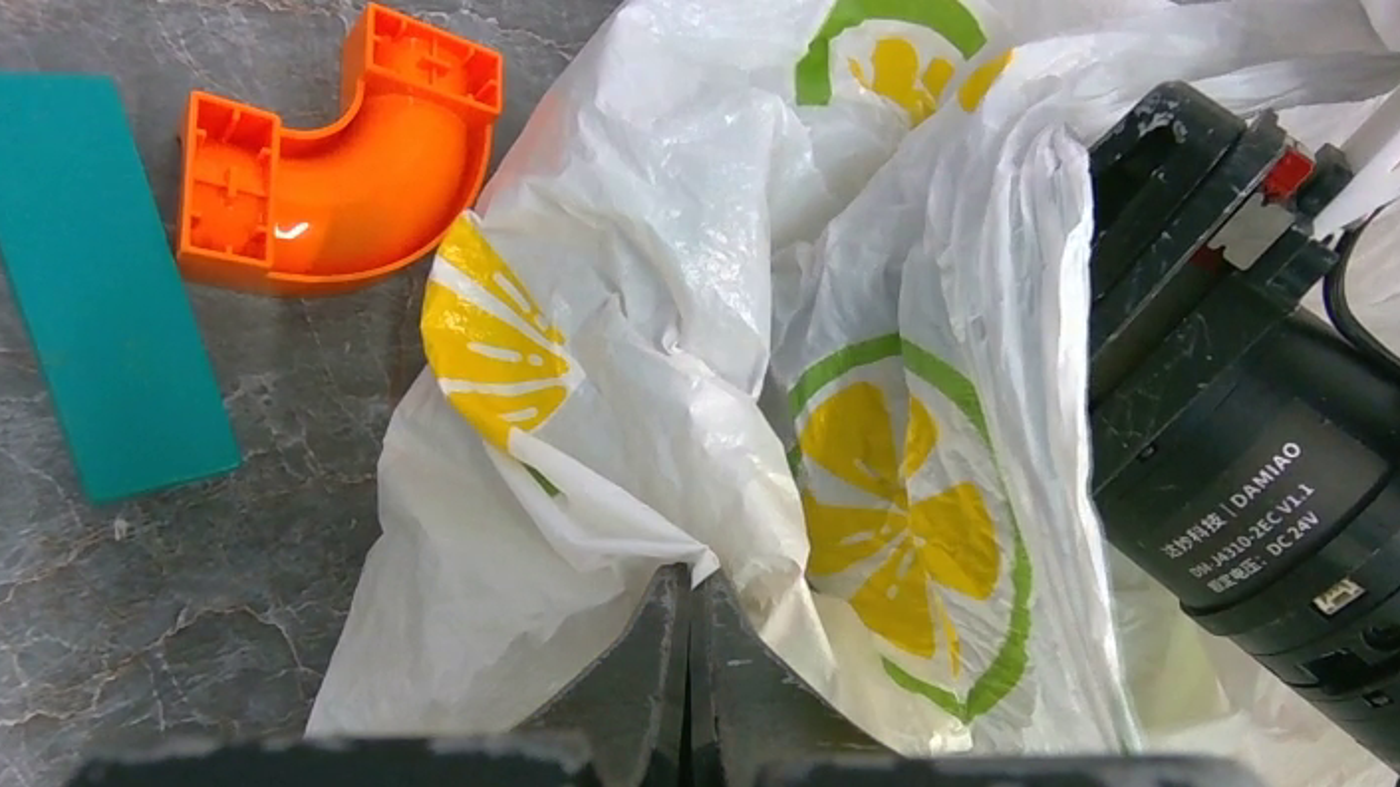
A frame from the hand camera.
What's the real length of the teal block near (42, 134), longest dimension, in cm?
7.5cm

